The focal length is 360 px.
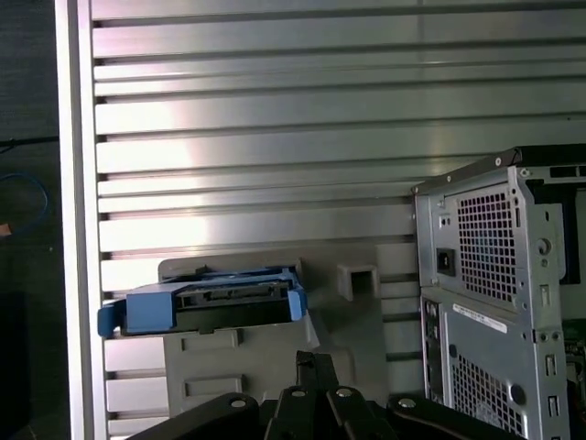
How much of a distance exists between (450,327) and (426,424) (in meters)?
0.23

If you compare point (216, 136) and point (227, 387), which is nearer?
point (227, 387)

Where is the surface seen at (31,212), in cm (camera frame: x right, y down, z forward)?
(-86.5, -4.1, 118.3)

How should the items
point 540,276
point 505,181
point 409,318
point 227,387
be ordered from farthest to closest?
point 409,318, point 227,387, point 505,181, point 540,276

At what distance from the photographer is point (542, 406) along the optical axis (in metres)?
0.19

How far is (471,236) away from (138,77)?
350 millimetres

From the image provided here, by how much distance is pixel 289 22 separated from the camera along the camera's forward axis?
37.4cm

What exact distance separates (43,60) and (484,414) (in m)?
1.53

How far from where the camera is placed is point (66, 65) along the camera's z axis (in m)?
0.37

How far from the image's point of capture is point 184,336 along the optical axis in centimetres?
34.2

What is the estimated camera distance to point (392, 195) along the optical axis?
37.1 centimetres

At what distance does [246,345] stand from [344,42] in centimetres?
32.3

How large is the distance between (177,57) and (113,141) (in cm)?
10.8

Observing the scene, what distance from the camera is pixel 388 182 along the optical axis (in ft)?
1.22

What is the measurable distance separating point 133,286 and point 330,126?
0.26 m

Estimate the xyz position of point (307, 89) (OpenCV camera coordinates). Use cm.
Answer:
(1.4, -13.9, 37.3)

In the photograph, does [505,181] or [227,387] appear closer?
[505,181]

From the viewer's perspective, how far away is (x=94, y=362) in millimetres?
358

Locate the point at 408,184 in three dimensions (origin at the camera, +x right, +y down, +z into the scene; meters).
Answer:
(0.119, -0.041, 0.372)

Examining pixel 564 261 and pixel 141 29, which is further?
pixel 141 29

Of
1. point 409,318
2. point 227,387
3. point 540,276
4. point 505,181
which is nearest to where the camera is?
point 540,276

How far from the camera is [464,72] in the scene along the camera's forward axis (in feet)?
1.24

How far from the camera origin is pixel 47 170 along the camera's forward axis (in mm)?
1190
